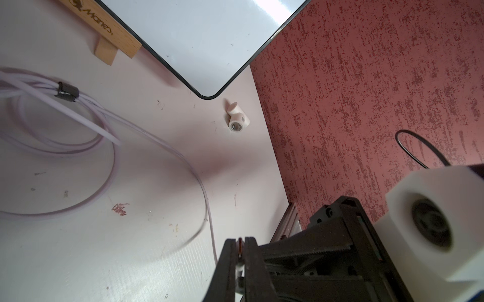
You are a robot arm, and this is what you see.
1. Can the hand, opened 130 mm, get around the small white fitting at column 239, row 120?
Yes.
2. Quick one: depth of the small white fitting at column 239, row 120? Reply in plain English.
Measured from the camera, the small white fitting at column 239, row 120 is 0.425 m away.
